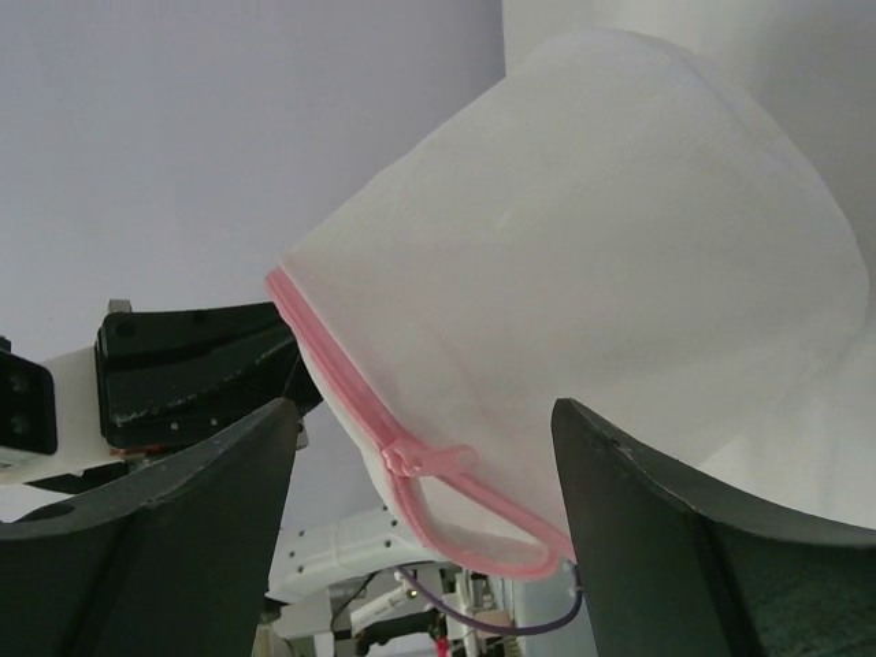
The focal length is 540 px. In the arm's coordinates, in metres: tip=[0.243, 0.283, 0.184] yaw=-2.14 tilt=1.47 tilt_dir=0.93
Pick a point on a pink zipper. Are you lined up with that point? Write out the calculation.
Pink zipper: at (408, 459)
Spot straight below the gripper: (424, 405)
Offset right in the image: about 0.012 m, after correcting for the viewing angle (in raw pixels, the point is left of the landing spot)
Offset up in the image: about -0.006 m
Image right, in the arm's axes = (cos(yaw), sin(yaw)) = (cos(-2.14), sin(-2.14)) = (-0.539, -0.842)
Image up, in the arm's axes = (-sin(yaw), cos(yaw)) = (0.842, -0.539)
Move = offset right * image right + offset up * image up = 0.012 * (-0.539, -0.842) + (-0.006) * (0.842, -0.539) = (-0.012, -0.007) m
New position = tip + move = (0.243, 0.283) + (-0.012, -0.007) = (0.231, 0.276) m
Distance to move = sqrt((-0.012)^2 + (-0.007)^2) = 0.014 m
Lined up (within 0.02 m)? 0.014 < 0.02, so yes
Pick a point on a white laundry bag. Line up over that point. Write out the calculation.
White laundry bag: at (609, 238)
Spot straight below the gripper: (424, 405)
Offset right in the image: about -0.041 m, after correcting for the viewing angle (in raw pixels, the point is right of the landing spot)
Offset up in the image: about 0.023 m
Image right, in the arm's axes = (cos(yaw), sin(yaw)) = (cos(-2.14), sin(-2.14)) = (-0.539, -0.842)
Image up, in the arm's axes = (-sin(yaw), cos(yaw)) = (0.842, -0.539)
Move = offset right * image right + offset up * image up = -0.041 * (-0.539, -0.842) + 0.023 * (0.842, -0.539) = (0.041, 0.022) m
New position = tip + move = (0.243, 0.283) + (0.041, 0.022) = (0.284, 0.305) m
Distance to move = sqrt(0.041^2 + 0.022^2) = 0.047 m
Already lined up (within 0.02 m)? 0.047 >= 0.02, so no
